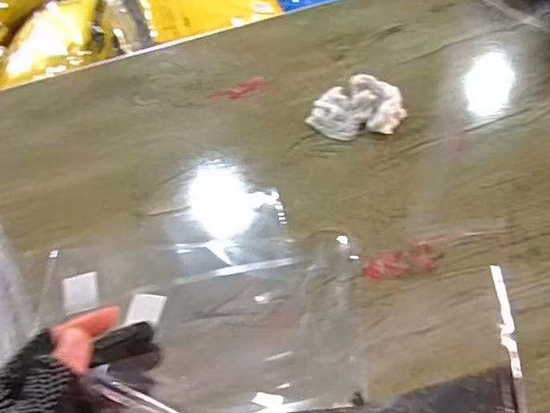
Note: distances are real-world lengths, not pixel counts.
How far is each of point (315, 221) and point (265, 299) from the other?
0.307ft

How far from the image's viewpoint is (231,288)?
517 mm

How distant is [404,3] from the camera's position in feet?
2.293

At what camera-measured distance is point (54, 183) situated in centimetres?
61.1

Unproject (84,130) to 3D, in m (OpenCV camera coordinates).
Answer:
(-0.215, -0.085, 0.654)

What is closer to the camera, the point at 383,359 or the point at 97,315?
the point at 97,315

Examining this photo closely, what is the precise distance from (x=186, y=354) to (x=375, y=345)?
0.538 ft

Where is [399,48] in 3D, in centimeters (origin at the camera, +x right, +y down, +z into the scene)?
(14.7, -18.4, 65.8)

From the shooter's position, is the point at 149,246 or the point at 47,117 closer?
the point at 149,246

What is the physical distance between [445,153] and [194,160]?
10.32 inches

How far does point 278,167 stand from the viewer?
585mm

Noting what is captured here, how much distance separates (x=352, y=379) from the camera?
0.446 meters

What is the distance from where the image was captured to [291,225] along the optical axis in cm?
54.6

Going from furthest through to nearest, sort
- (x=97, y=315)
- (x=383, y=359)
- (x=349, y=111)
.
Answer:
(x=349, y=111), (x=383, y=359), (x=97, y=315)

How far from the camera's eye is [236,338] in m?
0.487

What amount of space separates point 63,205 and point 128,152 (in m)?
0.088

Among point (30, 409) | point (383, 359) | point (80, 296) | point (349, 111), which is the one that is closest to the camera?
point (30, 409)

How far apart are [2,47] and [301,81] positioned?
0.848m

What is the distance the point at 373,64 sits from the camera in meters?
0.652

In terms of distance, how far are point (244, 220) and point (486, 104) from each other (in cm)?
28.4

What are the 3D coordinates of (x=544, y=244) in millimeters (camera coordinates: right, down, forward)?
(250, 35, 494)

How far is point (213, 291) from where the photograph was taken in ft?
1.697

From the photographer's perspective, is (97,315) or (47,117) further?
(47,117)
